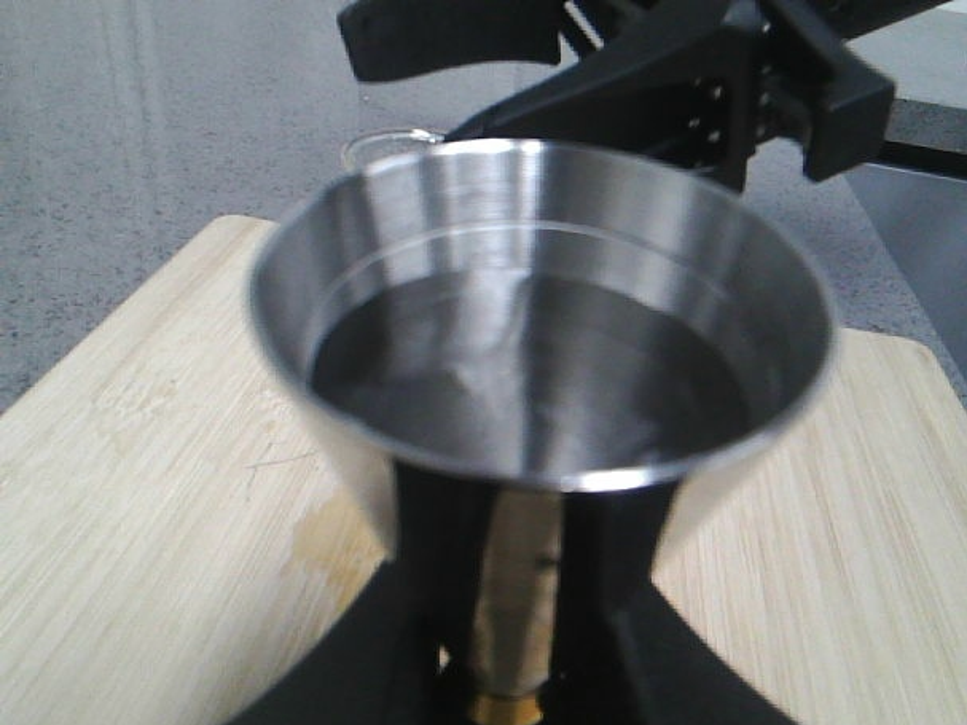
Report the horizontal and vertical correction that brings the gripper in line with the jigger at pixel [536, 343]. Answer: Right by 0.3 cm; up by 4.1 cm
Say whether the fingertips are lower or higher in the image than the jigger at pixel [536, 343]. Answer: Lower
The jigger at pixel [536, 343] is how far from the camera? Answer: 8.9 cm
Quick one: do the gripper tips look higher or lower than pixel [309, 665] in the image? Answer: Higher
